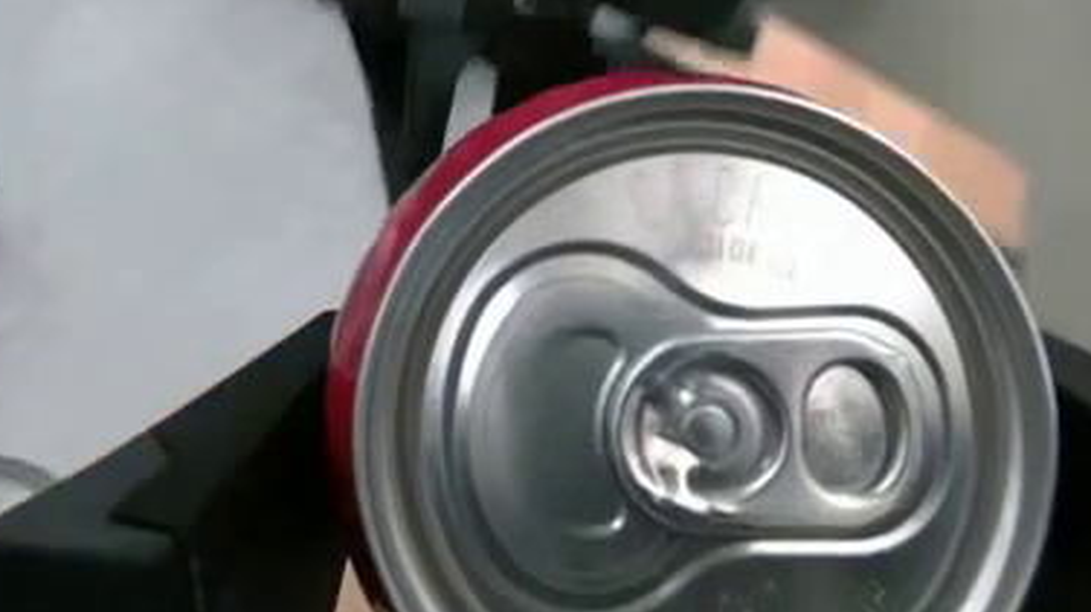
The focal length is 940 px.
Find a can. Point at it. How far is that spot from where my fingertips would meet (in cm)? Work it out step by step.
Where the fingertips would meet: at (648, 370), depth ~ 10.9 cm
Can: at (692, 398), depth ~ 7.5 cm
Ahead = object depth - fingertip depth = 7.5 - 10.9 = -3.4 cm
Right of the fingertips ~ 0.0 cm
Down from the fingertips ~ -0.3 cm
Distance = sqrt(ahead**2 + right**2 + down**2) = sqrt((-3.4)**2 + 0.0**2 + (-0.3)**2) = 3.4 cm
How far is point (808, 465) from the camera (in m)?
0.08
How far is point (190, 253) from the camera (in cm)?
43.6
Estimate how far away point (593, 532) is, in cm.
7.3
